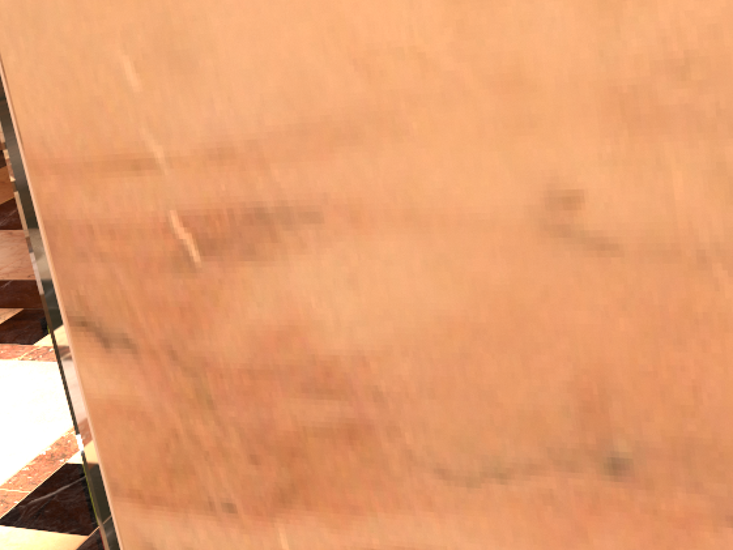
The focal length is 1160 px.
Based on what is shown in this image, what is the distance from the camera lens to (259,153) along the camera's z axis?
0.86ft

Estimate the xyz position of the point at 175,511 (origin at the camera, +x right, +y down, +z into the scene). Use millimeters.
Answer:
(-51, 63, 318)

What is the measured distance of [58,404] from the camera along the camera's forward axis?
9.47 feet

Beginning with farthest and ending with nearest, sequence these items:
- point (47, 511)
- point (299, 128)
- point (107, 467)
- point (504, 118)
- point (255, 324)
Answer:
point (47, 511)
point (107, 467)
point (255, 324)
point (299, 128)
point (504, 118)

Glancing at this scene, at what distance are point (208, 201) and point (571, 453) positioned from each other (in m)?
0.10

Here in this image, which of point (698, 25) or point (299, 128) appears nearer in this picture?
point (698, 25)

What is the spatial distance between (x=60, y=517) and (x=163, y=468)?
217 cm

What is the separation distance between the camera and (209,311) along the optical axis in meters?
0.29

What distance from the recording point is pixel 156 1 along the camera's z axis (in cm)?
26

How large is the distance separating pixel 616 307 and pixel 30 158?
150 mm

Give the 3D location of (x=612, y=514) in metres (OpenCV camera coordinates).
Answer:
(0.05, 0.05, 0.26)

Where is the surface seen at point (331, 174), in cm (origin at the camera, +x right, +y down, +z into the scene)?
(-1, -2, 26)

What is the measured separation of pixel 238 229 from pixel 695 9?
12 centimetres

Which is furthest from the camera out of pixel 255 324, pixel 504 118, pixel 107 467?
pixel 107 467

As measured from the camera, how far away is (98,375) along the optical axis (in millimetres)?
311

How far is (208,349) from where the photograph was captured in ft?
0.96

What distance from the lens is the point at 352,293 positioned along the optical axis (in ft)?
0.88

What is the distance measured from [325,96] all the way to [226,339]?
71mm

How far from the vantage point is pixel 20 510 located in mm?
2428

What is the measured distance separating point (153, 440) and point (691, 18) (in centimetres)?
18

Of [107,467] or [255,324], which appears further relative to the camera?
[107,467]

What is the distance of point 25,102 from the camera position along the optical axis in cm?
29

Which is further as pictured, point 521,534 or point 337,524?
point 337,524
